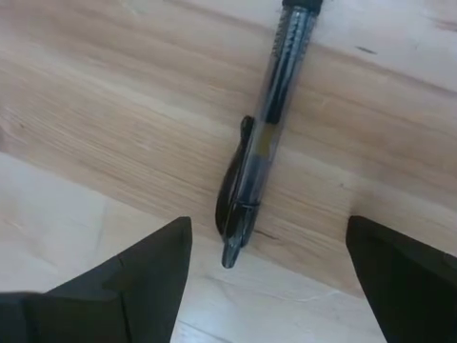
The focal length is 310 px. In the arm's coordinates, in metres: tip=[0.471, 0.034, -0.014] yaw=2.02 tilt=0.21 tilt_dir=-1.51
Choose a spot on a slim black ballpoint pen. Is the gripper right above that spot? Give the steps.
Slim black ballpoint pen: pixel (242, 191)
Going straight down, the gripper lands at: (269, 225)
Gap right in the picture ≈ -0.008 m
Gap up in the picture ≈ 0.016 m
Picture right, in the arm's axes = (cos(yaw), sin(yaw)) = (cos(2.02), sin(2.02)) = (-0.434, 0.901)
Picture up, in the arm's axes = (-sin(yaw), cos(yaw)) = (-0.901, -0.434)
Move = gap right · picture right + gap up · picture up = -0.008 · (-0.434, 0.901) + 0.016 · (-0.901, -0.434) = (-0.011, -0.014) m
New position = tip + move = (0.471, 0.034) + (-0.011, -0.014) = (0.460, 0.020) m
Length of the move = √((-0.011)² + (-0.014)²) = 0.018 m
Lined up (within 0.02 m)? 0.018 < 0.02, so yes
